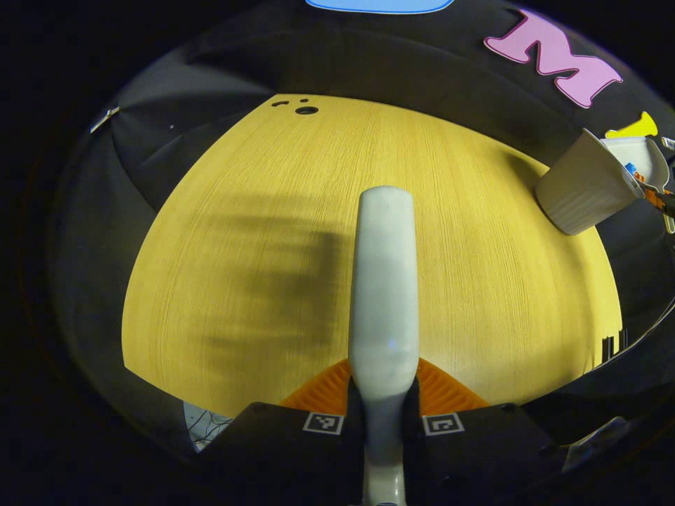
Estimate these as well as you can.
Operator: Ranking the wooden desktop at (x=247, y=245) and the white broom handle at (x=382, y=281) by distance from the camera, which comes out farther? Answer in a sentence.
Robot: Between the wooden desktop at (x=247, y=245) and the white broom handle at (x=382, y=281), the object deeper in the scene is the wooden desktop.
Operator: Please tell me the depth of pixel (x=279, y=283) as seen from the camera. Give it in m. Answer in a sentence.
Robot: The range from the camera to pixel (x=279, y=283) is 0.245 metres.
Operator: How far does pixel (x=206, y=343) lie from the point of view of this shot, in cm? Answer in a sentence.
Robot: The z-distance from the camera to pixel (x=206, y=343) is 20.4 centimetres.
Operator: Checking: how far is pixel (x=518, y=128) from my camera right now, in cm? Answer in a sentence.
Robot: Seen from the camera, pixel (x=518, y=128) lies at a depth of 39.1 centimetres.
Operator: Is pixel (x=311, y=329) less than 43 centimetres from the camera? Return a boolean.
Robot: True
